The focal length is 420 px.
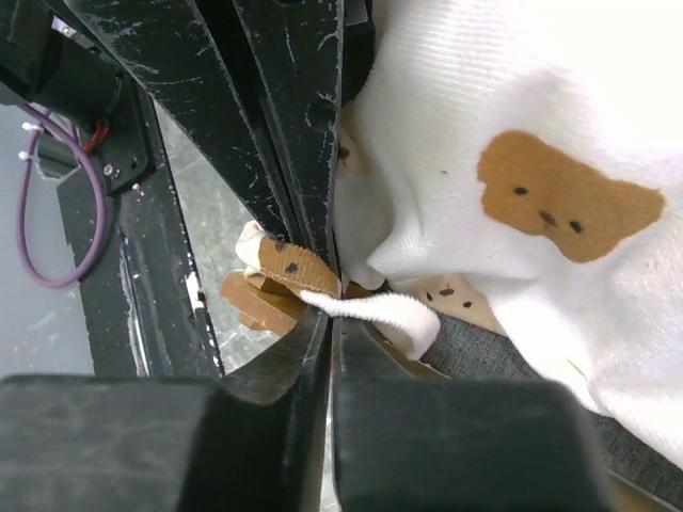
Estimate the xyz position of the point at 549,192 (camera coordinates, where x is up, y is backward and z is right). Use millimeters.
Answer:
(14, -93, 44)

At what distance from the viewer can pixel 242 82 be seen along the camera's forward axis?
0.097 meters

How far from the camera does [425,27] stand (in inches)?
3.50

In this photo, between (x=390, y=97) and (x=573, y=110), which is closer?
(x=573, y=110)

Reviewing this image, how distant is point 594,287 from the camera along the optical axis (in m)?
0.106

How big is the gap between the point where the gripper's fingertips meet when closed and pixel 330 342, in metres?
0.038

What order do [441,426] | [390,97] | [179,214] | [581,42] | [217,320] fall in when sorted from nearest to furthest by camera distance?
[441,426], [581,42], [390,97], [217,320], [179,214]

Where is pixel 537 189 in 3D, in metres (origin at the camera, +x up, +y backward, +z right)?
(0.014, -0.094, 0.042)

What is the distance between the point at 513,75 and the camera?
7.8 centimetres

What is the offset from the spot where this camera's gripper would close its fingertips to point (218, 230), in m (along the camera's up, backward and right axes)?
(0.036, -0.178, -0.097)

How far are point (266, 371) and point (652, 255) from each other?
82 mm

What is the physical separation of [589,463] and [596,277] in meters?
0.086

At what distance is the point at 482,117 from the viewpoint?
0.280 ft

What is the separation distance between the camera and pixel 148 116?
0.377 m

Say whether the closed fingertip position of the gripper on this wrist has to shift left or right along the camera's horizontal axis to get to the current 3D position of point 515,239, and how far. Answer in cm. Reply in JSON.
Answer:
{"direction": "right", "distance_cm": 4.9}

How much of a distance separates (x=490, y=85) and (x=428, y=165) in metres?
0.023

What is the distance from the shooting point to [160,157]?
0.363 metres

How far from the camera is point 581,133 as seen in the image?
0.254 feet

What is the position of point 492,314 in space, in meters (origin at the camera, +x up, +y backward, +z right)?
(-0.022, -0.155, 0.053)

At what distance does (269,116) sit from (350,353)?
0.061 meters

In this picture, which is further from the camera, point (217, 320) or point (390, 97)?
point (217, 320)

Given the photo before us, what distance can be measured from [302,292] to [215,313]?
203 mm

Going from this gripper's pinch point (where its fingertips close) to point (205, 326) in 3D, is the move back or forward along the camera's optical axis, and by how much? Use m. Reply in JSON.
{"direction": "forward", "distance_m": 0.165}

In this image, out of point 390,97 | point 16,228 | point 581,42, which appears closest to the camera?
point 581,42

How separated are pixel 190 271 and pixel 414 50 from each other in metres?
0.282

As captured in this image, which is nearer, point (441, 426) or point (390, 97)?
point (441, 426)

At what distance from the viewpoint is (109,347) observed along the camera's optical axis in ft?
1.121
